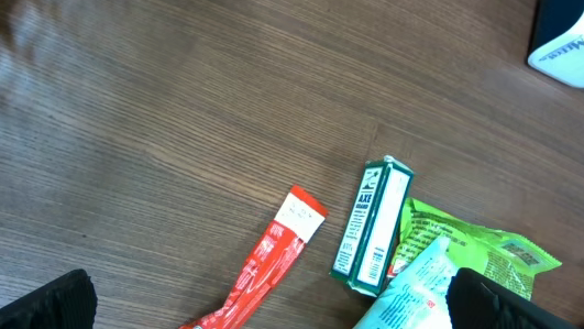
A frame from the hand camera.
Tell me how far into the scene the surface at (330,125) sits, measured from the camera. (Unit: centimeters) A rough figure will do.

Approximately 29 cm.

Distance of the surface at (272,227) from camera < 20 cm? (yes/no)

No

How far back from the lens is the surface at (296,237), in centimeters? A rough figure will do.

Its depth is about 26 cm.

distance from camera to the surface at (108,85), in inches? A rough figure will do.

About 10 in from the camera.

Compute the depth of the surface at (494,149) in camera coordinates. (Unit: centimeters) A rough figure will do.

It's about 34 cm away.

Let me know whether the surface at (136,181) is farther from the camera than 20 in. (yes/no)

No

